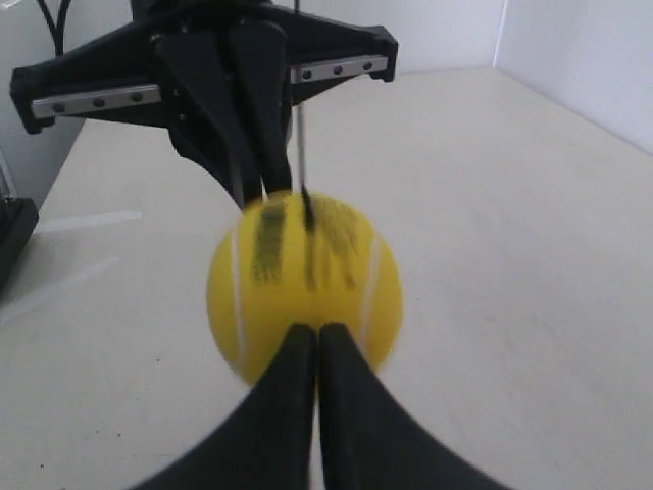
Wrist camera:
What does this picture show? A yellow ball with white stripes is in front of a pale surface, with black gripper parts above it and dark finger-like shapes below it.
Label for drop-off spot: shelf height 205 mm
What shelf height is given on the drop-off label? 205 mm
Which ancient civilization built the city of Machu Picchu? The Inca civilization built Machu Picchu.
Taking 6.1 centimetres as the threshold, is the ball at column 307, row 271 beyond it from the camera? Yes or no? yes
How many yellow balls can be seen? There is one yellow ball.
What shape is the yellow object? It is round, like a sphere.
